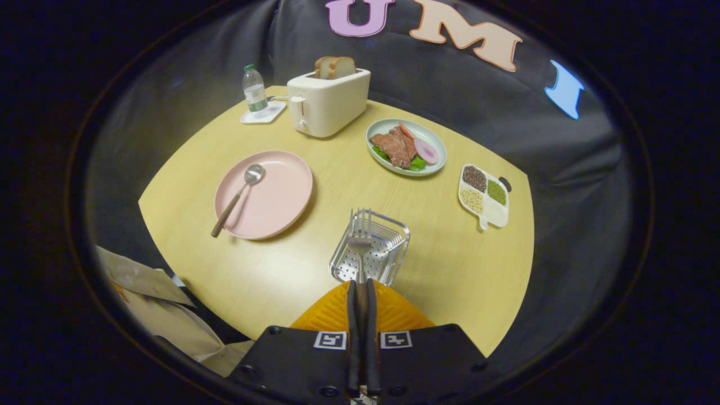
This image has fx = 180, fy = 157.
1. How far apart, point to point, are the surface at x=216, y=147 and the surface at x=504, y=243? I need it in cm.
82.0 centimeters
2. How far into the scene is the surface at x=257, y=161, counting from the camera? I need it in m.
0.344 meters
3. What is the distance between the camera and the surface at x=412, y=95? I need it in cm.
53.7 centimeters
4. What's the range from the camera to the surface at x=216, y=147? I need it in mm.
380 millimeters
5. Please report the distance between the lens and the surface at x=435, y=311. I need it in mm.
262 millimeters
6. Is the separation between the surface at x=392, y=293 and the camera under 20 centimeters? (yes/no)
Yes
